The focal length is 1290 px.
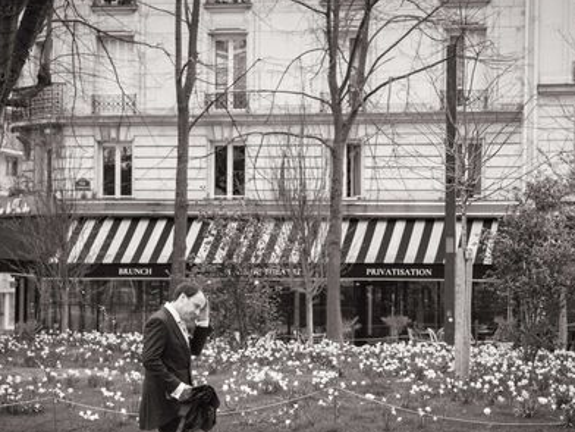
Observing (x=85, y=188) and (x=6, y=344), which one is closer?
(x=6, y=344)

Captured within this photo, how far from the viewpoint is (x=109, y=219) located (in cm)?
4185

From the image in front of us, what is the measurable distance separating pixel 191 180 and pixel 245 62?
417 cm

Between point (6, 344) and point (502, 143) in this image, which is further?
point (502, 143)

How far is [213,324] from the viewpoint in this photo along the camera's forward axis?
24.8m

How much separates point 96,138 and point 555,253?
905 inches

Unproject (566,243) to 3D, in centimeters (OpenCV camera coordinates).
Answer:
(519, 51, 2398)

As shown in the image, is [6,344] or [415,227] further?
[415,227]

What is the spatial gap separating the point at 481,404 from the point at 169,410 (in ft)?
22.7

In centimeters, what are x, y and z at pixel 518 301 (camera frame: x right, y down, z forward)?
(421, 156, 2348)

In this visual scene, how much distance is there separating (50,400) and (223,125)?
25999 mm

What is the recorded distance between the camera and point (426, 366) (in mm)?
18760

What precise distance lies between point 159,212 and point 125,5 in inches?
266

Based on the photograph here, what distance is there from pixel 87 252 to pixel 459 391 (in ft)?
83.0

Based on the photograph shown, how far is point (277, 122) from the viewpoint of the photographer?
1606 inches

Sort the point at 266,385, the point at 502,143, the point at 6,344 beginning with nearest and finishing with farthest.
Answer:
the point at 266,385 → the point at 6,344 → the point at 502,143

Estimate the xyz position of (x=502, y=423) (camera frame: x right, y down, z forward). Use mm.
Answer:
(2512, 2425, 15005)

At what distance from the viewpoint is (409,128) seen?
40505 millimetres

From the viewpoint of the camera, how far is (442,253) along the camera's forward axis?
37.9 meters

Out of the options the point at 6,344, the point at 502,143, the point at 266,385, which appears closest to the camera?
the point at 266,385

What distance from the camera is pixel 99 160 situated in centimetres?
4260

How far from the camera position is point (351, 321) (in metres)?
38.8

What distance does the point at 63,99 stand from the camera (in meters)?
42.6
